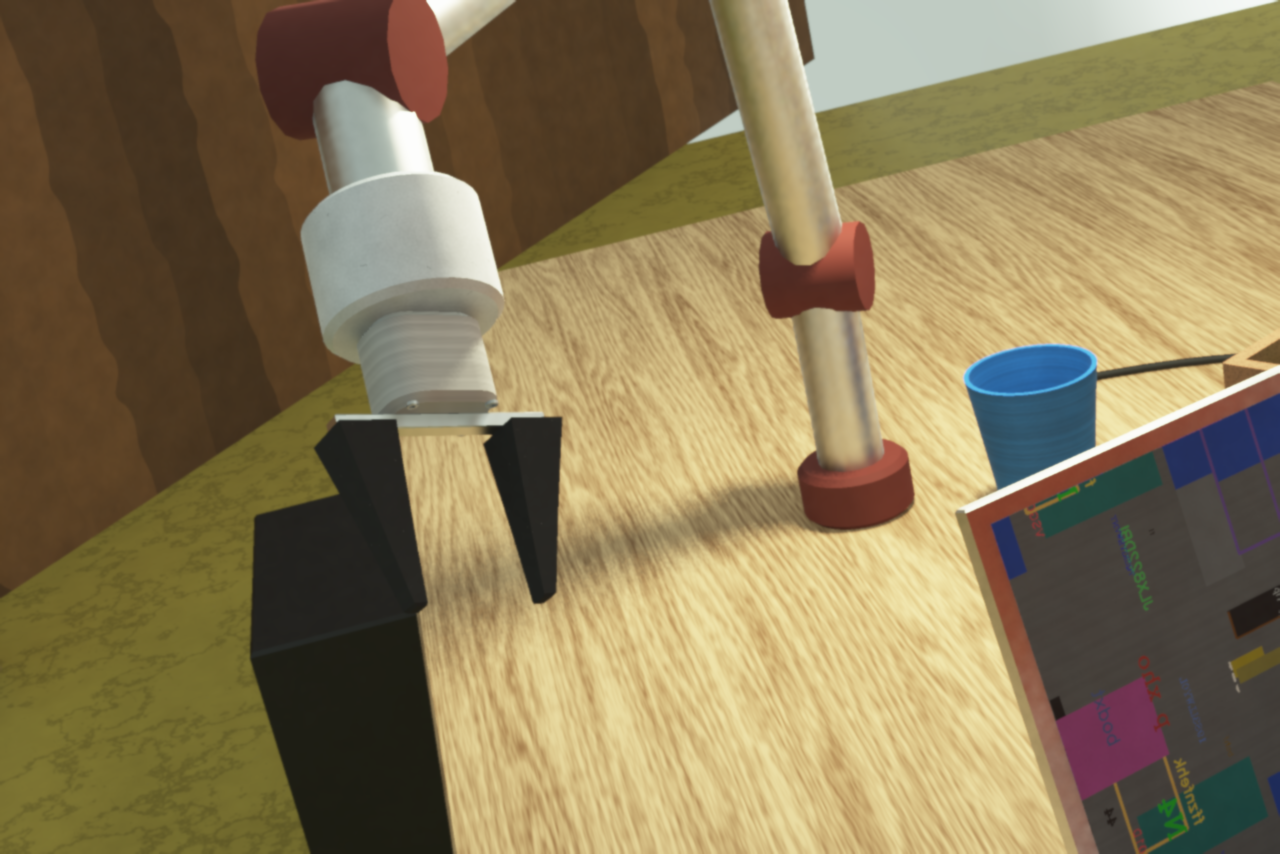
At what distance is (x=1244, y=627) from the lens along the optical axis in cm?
82.6

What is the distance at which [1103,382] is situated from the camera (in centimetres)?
139.6

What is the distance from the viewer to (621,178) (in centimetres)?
533.9

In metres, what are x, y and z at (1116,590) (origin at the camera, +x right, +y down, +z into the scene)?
(0.190, 0.065, 0.802)

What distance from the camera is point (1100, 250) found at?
1655mm

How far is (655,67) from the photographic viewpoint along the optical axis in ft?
17.999

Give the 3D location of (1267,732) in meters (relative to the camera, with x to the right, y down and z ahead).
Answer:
(0.258, 0.126, 0.829)

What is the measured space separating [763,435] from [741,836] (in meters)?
0.504

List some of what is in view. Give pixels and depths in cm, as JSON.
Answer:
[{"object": "cup", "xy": [1036, 417], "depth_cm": 117.5}]

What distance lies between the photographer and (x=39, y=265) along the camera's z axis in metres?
3.615

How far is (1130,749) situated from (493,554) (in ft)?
2.004

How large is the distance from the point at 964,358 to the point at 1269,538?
0.666 m

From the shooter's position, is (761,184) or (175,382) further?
(175,382)

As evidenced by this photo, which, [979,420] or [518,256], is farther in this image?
[518,256]

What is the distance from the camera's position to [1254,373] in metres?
1.060

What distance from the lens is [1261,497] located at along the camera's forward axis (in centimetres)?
83.2

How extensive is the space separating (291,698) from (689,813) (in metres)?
1.065
